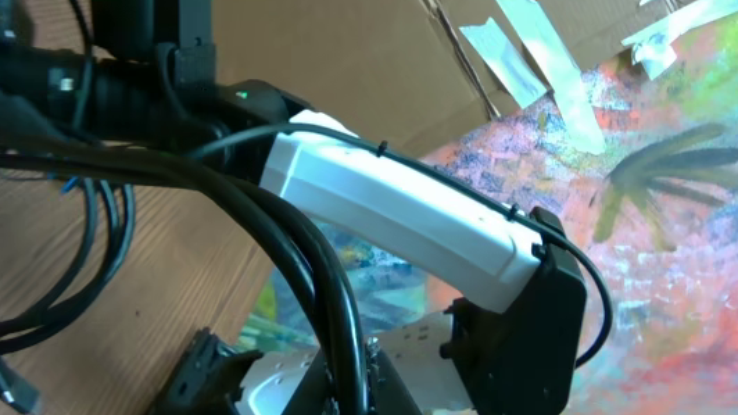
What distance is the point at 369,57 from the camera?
0.777m

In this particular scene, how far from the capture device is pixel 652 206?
84.4 cm

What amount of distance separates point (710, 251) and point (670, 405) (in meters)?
0.435

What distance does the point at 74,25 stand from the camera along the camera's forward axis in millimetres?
635

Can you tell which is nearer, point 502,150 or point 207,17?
point 207,17

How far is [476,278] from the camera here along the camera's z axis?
0.966ft

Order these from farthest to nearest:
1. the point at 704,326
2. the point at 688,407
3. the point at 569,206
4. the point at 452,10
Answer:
the point at 688,407, the point at 704,326, the point at 569,206, the point at 452,10

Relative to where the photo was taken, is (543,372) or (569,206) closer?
(543,372)

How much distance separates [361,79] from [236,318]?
1.481 ft

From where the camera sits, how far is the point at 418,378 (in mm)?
333

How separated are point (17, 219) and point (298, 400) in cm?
52.3

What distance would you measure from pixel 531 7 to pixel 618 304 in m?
0.636

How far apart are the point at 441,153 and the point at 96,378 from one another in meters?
0.643

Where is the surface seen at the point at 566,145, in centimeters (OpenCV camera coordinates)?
(35.3, -11.2, 81.1)

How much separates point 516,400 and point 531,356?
3.8cm

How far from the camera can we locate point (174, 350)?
54.8 cm

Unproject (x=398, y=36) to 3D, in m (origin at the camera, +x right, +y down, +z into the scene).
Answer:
(0.050, -0.286, 0.755)

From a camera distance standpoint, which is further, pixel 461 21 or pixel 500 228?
pixel 461 21

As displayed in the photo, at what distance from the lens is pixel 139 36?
10.96 inches

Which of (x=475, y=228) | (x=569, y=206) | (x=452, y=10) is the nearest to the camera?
(x=475, y=228)

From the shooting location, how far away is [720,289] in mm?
906

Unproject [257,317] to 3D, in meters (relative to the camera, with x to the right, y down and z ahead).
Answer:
(-0.284, 0.279, 1.140)

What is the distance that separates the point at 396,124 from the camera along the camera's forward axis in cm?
83.0
